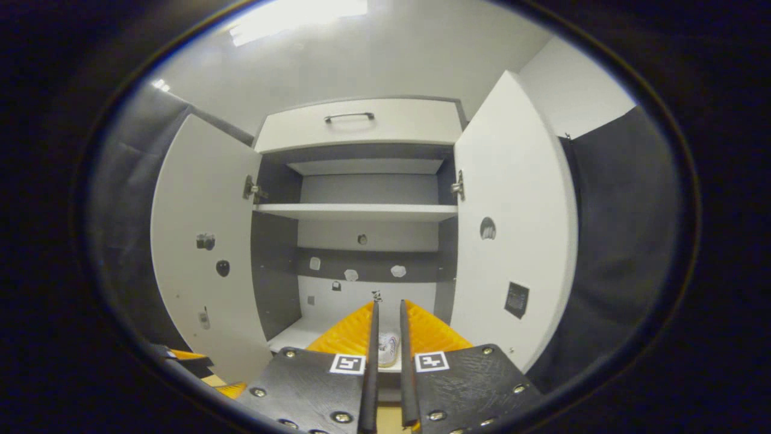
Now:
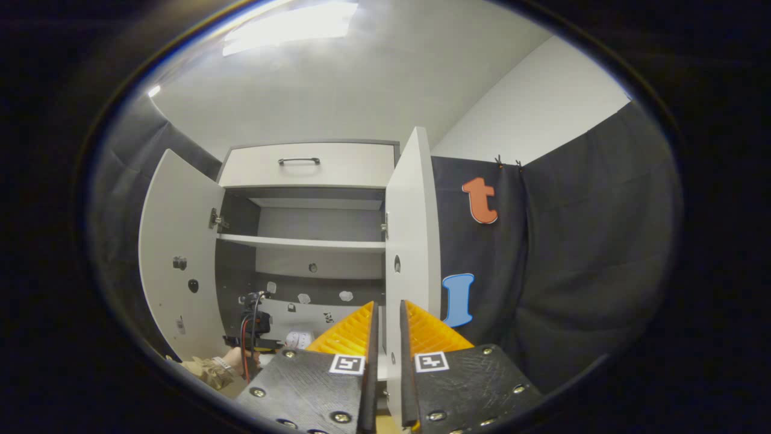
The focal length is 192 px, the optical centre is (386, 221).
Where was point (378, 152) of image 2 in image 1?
[439, 108]
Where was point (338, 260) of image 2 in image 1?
[392, 231]
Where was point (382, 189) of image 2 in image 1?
[449, 145]
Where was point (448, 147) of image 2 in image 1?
hidden
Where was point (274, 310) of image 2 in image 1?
[317, 290]
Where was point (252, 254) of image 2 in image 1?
[293, 226]
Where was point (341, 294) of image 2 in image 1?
[392, 269]
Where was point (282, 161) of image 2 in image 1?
[329, 119]
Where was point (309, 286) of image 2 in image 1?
[357, 260]
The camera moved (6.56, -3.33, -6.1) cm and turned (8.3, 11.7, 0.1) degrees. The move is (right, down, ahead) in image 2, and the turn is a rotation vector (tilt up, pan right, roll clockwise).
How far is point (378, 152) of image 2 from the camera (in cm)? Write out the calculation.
Match in image 1: (439, 108)
Lens distortion: too large to triangulate
Depth by eye: about 49.2 cm
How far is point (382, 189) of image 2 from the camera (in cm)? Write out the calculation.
Match in image 1: (449, 145)
Lens distortion: too large to triangulate
Depth by eye: about 46.4 cm
